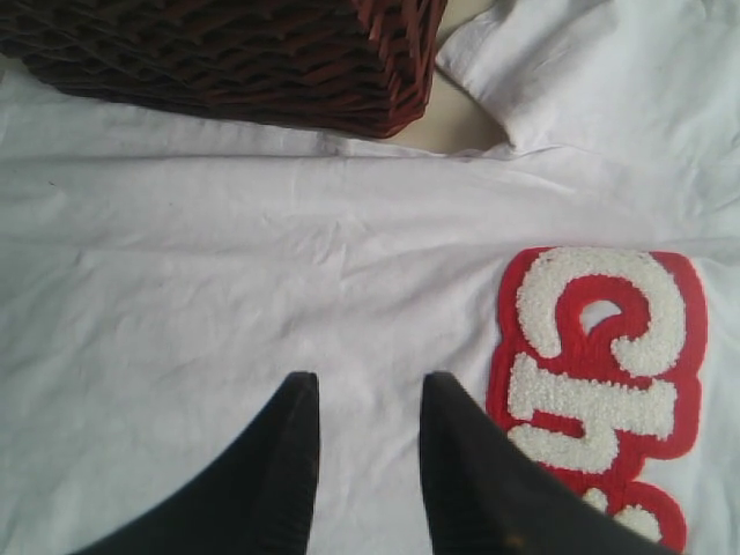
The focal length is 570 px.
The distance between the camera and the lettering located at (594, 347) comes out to 0.260 m.
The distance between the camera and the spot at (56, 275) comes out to 0.343 m.
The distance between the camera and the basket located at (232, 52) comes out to 0.256 m.
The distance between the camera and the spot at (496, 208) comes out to 0.288 m.
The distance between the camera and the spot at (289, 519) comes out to 0.083 m.
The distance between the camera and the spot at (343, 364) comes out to 0.290 m.
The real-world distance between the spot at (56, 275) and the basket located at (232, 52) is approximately 0.184 m.
